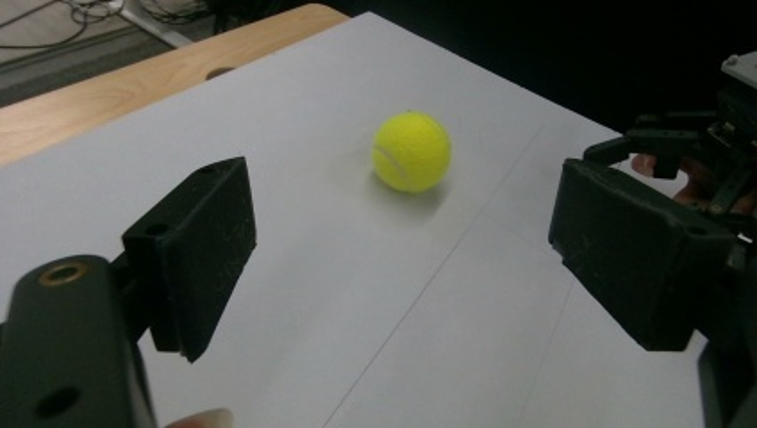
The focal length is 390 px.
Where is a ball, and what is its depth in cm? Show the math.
Location: (411, 150)
Edges: (411, 111), (411, 193)
Size in the image = 193 - 111 = 82 px
Real size ≈ 6.6 cm
Distance = focal length × real size / size in the image = 390 × 6.6 / 82 = 31.4 cm
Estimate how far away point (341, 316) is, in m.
0.25
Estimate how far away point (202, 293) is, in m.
0.08
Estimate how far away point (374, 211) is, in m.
0.32
